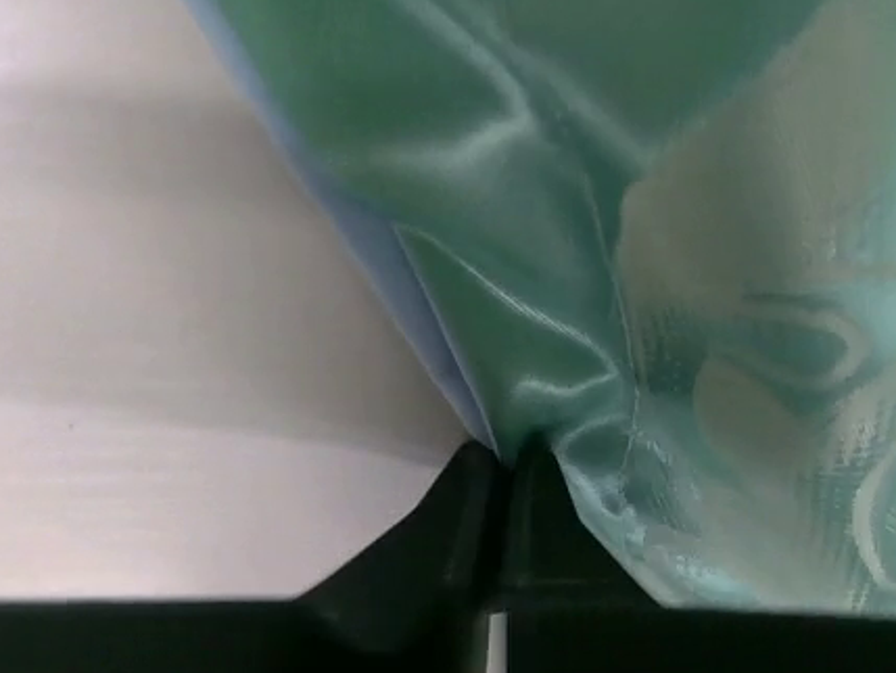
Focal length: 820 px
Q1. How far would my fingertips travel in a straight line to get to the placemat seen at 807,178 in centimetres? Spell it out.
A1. seven centimetres

